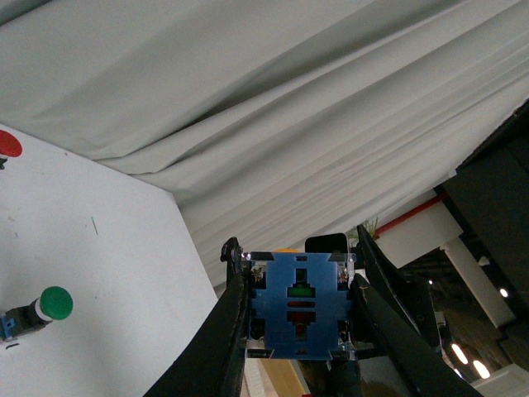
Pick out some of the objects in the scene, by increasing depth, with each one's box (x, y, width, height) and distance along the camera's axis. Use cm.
green round cap: [40, 286, 34, 34], 34.6 cm
red round cap: [0, 130, 22, 27], 40.1 cm
white curtain: [0, 0, 529, 285], 77.1 cm

